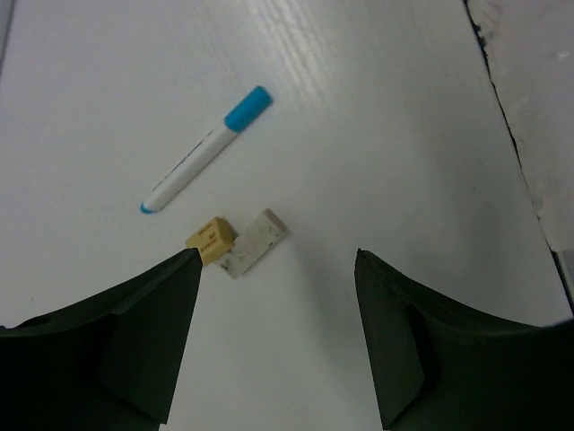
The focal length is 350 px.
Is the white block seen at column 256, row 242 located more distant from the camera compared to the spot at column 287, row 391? Nope
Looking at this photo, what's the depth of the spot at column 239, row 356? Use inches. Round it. 11 inches
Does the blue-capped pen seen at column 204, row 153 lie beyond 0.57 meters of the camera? Nope
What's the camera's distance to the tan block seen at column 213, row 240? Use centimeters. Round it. 23 centimeters
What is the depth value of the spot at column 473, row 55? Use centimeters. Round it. 18 centimeters
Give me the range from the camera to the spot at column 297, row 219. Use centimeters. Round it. 24 centimeters
